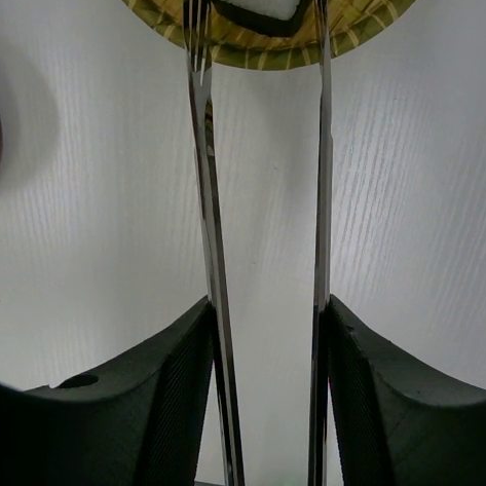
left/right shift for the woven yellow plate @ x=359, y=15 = 41mm right.
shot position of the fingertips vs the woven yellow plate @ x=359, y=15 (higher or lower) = Lower.
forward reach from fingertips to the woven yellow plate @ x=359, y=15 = 117mm.
